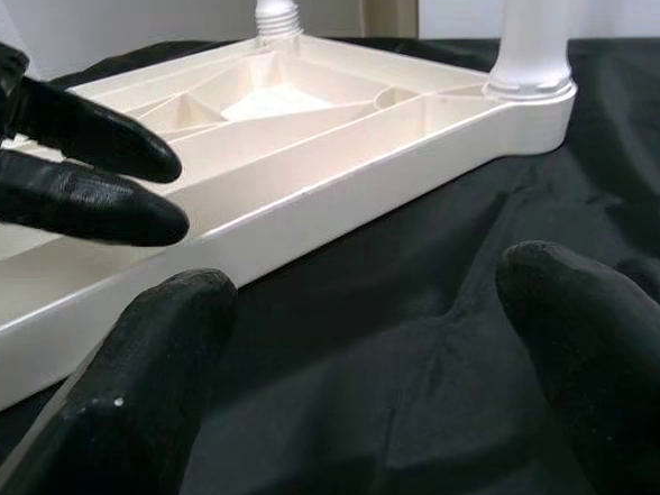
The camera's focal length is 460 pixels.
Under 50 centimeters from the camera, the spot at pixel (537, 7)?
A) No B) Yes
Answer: B
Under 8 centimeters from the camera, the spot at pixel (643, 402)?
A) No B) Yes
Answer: B
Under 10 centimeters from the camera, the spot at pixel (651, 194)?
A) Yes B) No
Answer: B
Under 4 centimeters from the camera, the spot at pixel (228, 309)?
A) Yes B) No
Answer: B
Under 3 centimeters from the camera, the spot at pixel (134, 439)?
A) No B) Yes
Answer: A
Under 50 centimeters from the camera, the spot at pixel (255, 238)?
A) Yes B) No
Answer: A
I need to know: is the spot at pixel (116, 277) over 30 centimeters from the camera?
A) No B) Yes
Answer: A
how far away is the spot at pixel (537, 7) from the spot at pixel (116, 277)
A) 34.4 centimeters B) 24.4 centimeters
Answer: B
